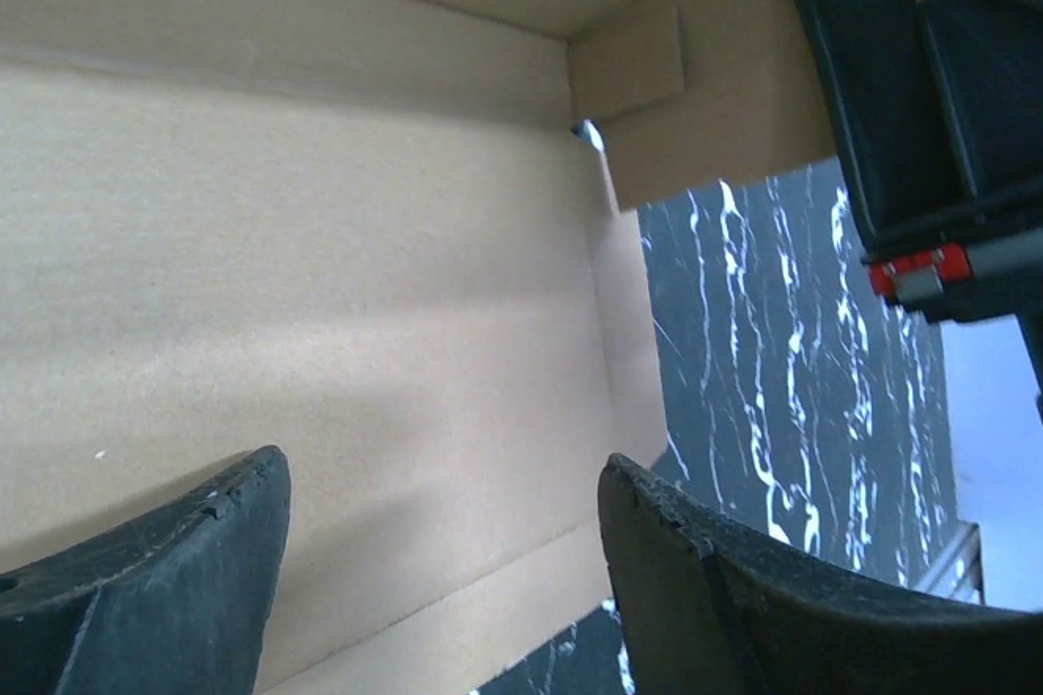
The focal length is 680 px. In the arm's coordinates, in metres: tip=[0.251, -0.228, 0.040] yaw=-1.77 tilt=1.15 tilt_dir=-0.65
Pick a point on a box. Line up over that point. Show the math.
Box: pixel (205, 228)
Spot straight below the gripper: (366, 462)
Gap right in the picture ~ -0.043 m
Gap up in the picture ~ 0.050 m
Picture right, in the arm's axes = (cos(yaw), sin(yaw)) = (cos(-1.77), sin(-1.77)) = (-0.198, -0.980)
Picture up, in the arm's axes = (-sin(yaw), cos(yaw)) = (0.980, -0.198)
Move = gap right * picture right + gap up * picture up = -0.043 * (-0.198, -0.980) + 0.050 * (0.980, -0.198) = (0.058, 0.032) m
Goal = tip + move = (0.251, -0.228) + (0.058, 0.032) = (0.309, -0.196) m
Length of the move = sqrt(0.058**2 + 0.032**2) = 0.066 m
Lined up before the move (within 0.02 m)? 0.066 >= 0.02, so no
